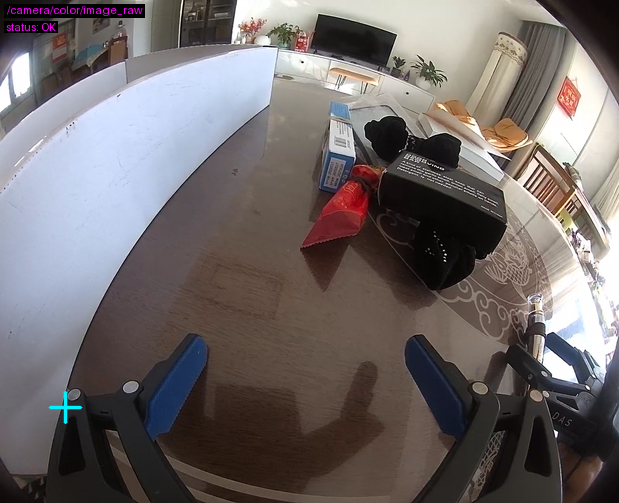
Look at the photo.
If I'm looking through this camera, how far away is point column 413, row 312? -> 15.1 cm.
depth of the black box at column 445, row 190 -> 14.5 cm.
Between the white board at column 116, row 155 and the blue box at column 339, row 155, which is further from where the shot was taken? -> The blue box.
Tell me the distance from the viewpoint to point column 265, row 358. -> 11.9 cm.
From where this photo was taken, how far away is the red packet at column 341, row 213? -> 14.7 cm.
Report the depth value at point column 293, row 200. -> 18.8 cm.
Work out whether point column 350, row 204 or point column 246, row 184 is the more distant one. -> Point column 246, row 184.
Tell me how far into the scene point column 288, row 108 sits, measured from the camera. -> 31.1 cm.
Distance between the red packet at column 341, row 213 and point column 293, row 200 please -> 5.6 cm.
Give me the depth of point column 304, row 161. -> 22.5 cm.
